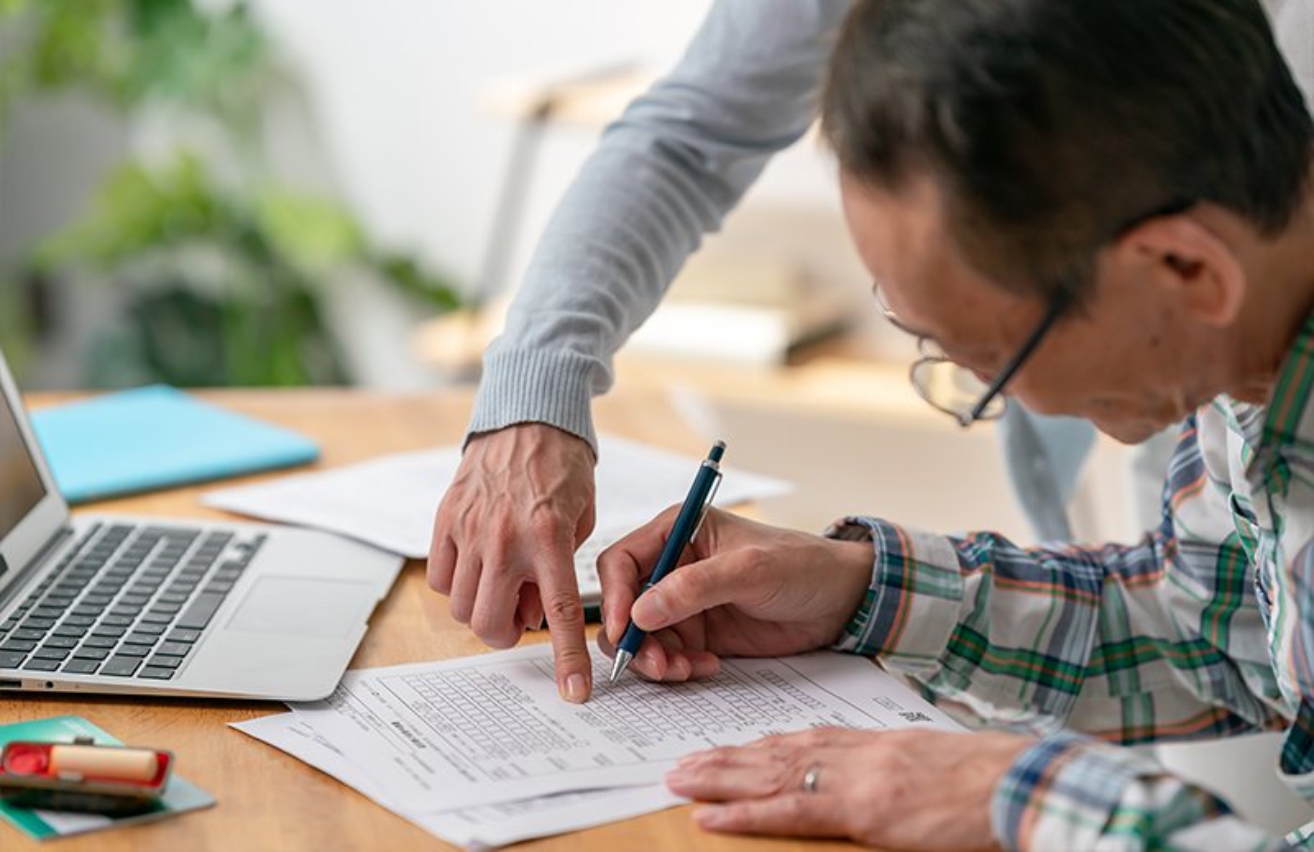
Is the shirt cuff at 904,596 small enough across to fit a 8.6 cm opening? yes
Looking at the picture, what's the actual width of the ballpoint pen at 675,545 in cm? That'd be about 0.9 cm.
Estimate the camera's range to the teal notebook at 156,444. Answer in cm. Maybe 125.6 cm.
